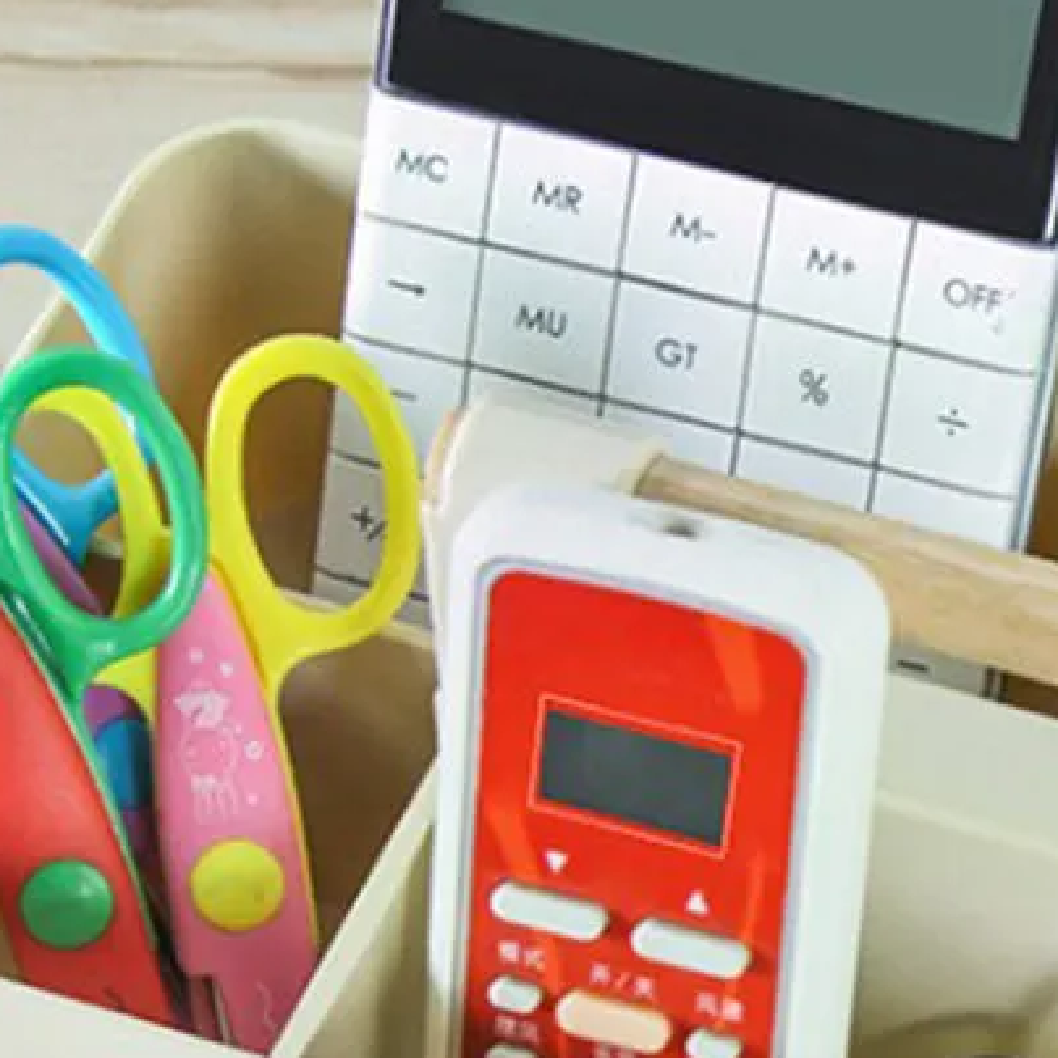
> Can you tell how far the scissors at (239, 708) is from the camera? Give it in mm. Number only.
753
